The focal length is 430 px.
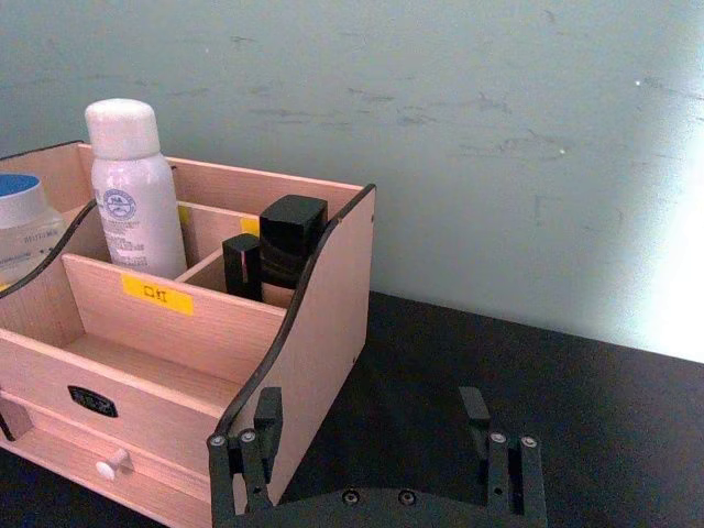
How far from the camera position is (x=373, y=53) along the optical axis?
13.66 inches

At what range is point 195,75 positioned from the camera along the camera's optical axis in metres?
0.409

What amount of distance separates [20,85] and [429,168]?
47.3 centimetres

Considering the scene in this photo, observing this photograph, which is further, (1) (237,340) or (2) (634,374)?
(2) (634,374)

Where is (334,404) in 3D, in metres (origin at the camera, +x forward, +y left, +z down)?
(0.305, 0.010, 0.099)

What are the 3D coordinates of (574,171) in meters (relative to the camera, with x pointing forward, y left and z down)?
(0.337, -0.176, -0.073)

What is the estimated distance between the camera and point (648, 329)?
37.3 centimetres

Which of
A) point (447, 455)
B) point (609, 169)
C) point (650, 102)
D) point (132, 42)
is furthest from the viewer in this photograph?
point (132, 42)

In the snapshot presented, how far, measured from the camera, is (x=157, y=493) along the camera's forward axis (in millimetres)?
233

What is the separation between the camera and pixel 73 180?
1.240 feet

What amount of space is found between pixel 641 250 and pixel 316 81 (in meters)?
0.303

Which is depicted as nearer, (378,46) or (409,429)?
(409,429)

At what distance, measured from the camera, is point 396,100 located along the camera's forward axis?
0.358 metres

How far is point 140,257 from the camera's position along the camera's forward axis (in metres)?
0.261

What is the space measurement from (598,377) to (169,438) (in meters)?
0.310

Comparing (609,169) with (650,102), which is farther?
(609,169)

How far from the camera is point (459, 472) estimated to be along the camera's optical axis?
0.260 m

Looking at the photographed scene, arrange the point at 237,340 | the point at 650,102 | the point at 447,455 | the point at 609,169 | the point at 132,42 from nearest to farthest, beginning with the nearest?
the point at 237,340 < the point at 447,455 < the point at 650,102 < the point at 609,169 < the point at 132,42

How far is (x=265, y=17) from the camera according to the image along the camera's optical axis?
0.362 meters

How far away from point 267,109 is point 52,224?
205 mm

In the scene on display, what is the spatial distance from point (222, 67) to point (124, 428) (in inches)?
12.62

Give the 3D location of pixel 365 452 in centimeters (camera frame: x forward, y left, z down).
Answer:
(27.0, -1.0, 11.8)

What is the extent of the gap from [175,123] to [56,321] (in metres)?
0.249
